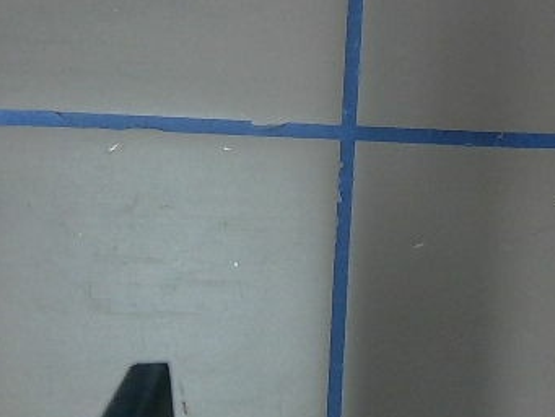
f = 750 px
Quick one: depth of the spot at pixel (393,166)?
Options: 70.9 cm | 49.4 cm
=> 49.4 cm
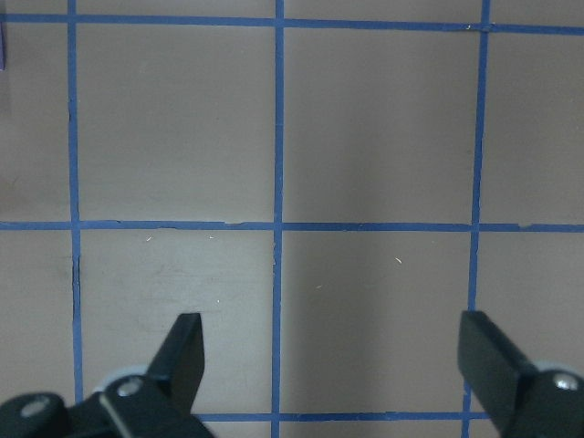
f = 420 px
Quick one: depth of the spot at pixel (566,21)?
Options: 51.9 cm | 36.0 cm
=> 51.9 cm
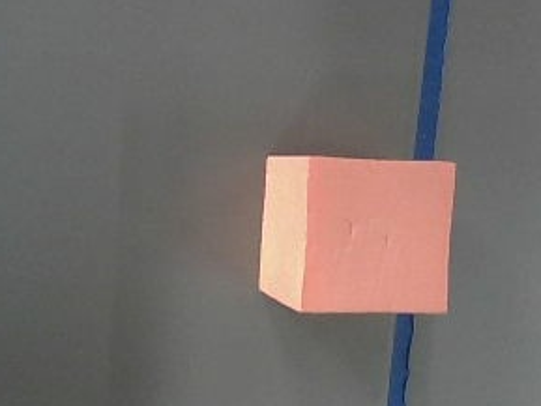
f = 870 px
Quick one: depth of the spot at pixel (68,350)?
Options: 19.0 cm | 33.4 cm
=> 33.4 cm
